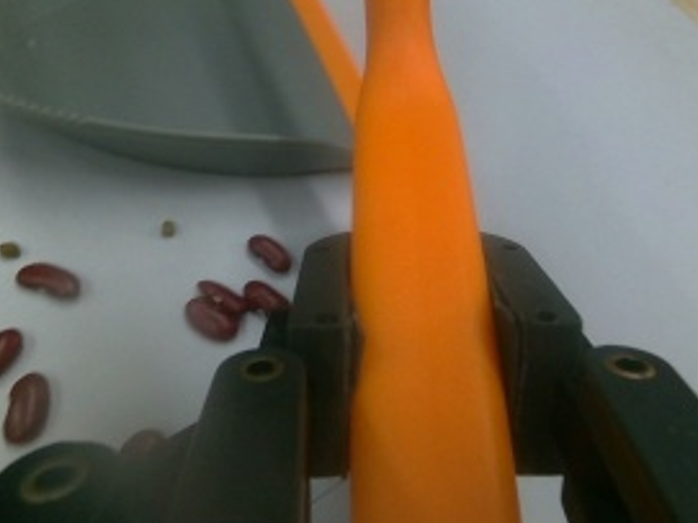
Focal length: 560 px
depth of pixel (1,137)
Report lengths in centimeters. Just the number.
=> 18.0
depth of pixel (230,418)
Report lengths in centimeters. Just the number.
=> 6.2
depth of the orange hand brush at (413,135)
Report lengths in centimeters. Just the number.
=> 9.0
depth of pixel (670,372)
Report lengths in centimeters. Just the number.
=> 6.7
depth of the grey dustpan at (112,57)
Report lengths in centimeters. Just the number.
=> 20.7
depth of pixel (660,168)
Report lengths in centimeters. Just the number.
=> 21.4
